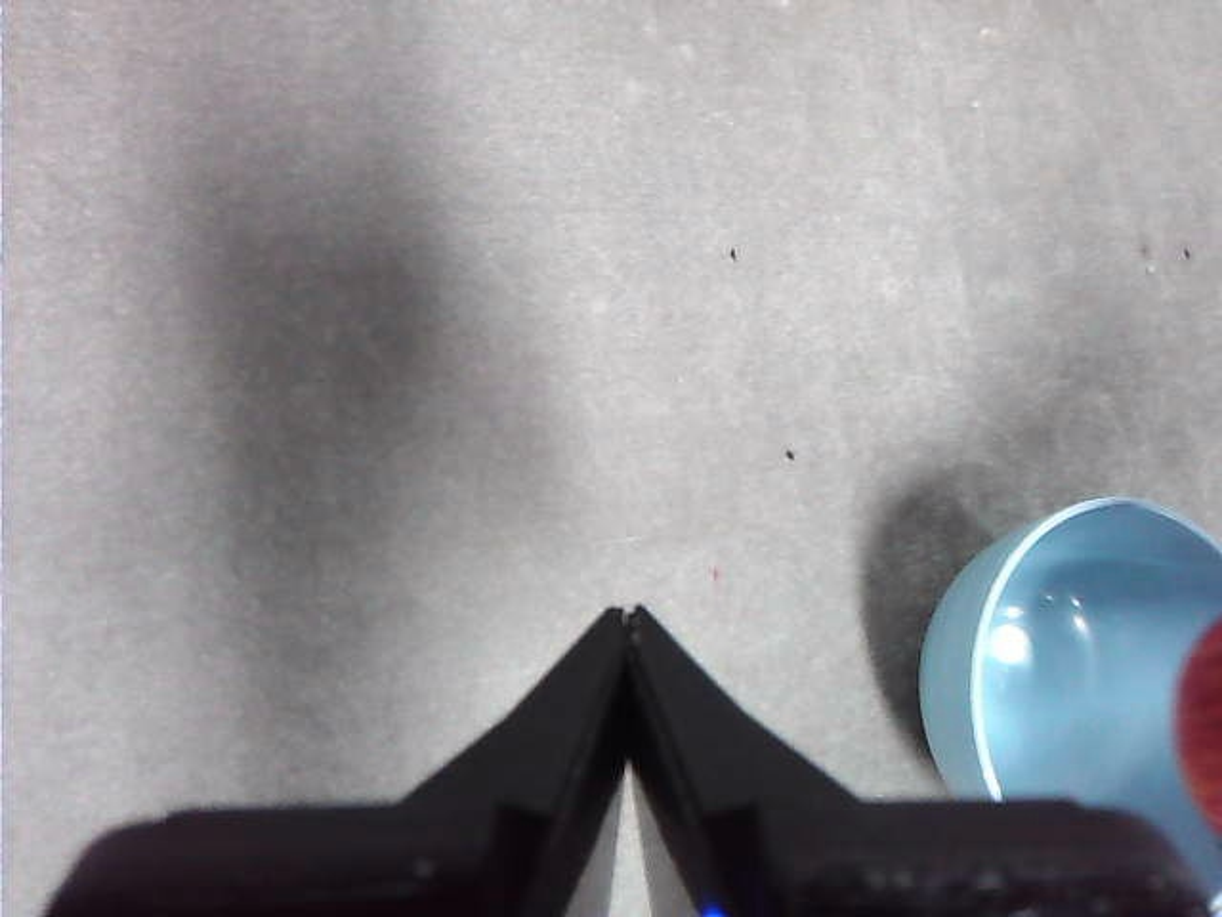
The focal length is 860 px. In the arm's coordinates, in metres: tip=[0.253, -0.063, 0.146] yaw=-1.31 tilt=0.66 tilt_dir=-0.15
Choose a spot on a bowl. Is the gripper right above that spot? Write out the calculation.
Bowl: at (1070, 652)
Where the gripper would land: (490, 673)
Gap right in the image ≈ 0.208 m
Gap up in the image ≈ 0.007 m
Image right, in the arm's axes = (cos(yaw), sin(yaw)) = (cos(-1.31), sin(-1.31)) = (0.258, -0.966)
Image up, in the arm's axes = (-sin(yaw), cos(yaw)) = (0.966, 0.258)
Move = gap right * image right + gap up * image up = 0.208 * (0.258, -0.966) + 0.007 * (0.966, 0.258) = (0.060, -0.199) m
Target = tip + move = (0.253, -0.063) + (0.060, -0.199) = (0.313, -0.262) m
Length of the move = sqrt(0.060^2 + (-0.199)^2) = 0.208 m
Lined up (within 0.02 m)? 0.208 >= 0.02, so no
